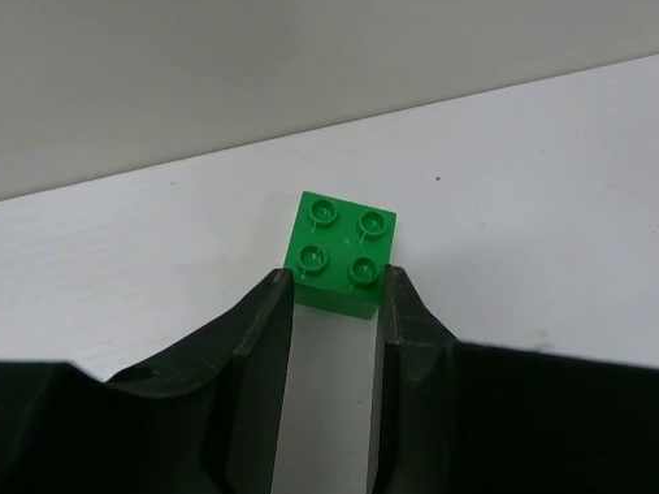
What gripper opening do I need for the green lego? In meters, please.

0.028 meters.

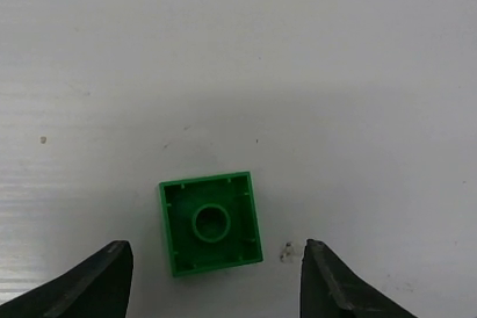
What gripper opening do I need for the dark green lego? In meters, please.

0.032 meters.

